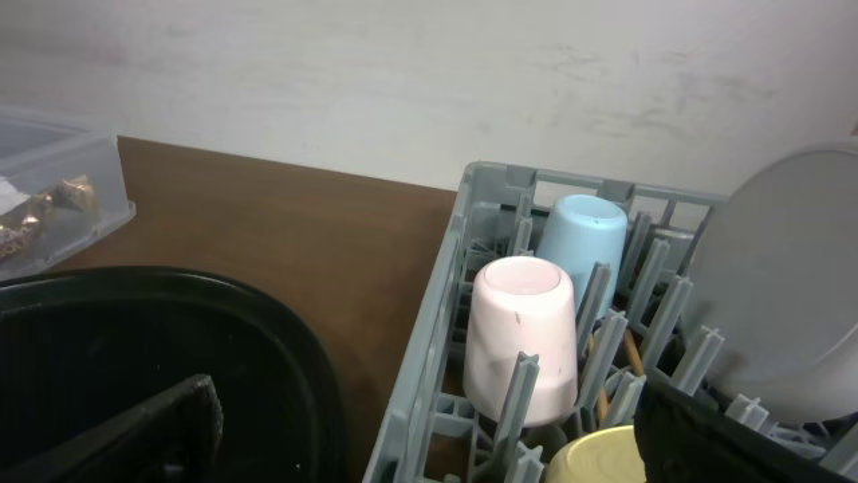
gripper tip distance to the light-blue cup near x=582, y=240 (metres): 0.26
fingertips to the pink cup near x=523, y=306 (metres): 0.15
